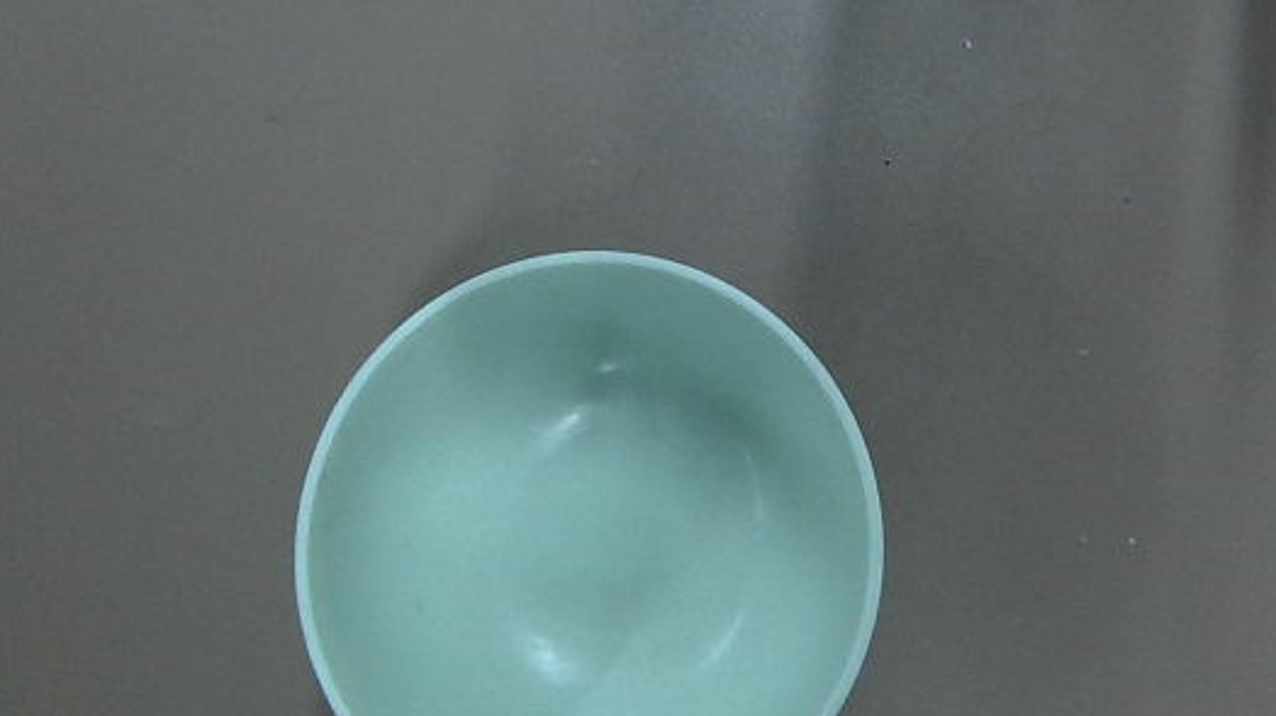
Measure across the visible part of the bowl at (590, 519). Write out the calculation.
True size ≈ 13.5 cm
Edge pixels: (295, 550), (882, 550)
Apparent size = 882 - 295 = 587 px
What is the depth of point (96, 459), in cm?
32.1
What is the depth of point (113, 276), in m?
0.330
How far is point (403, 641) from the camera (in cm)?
28.3
